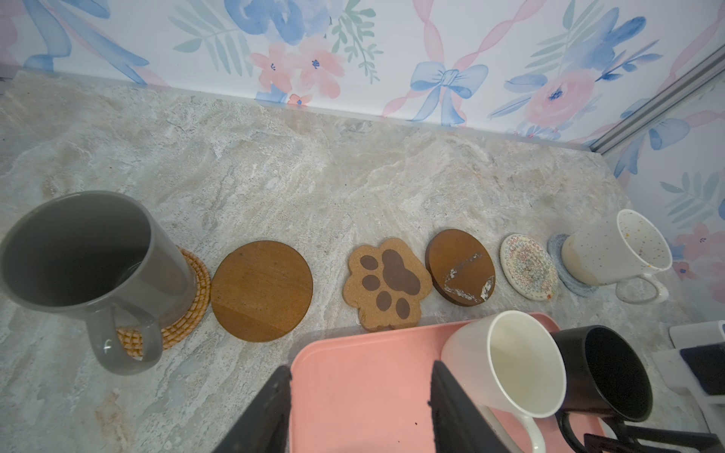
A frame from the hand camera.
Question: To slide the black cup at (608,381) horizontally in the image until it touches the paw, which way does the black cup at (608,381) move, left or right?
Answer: left

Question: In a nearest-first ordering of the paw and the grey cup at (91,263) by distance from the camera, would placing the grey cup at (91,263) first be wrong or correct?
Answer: correct

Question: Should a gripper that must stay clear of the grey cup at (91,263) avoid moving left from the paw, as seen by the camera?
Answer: yes

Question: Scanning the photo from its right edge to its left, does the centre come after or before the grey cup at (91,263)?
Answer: before

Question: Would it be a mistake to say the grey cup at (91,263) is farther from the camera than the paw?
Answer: yes

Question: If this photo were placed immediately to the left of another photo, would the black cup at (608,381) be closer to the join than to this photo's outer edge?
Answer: yes

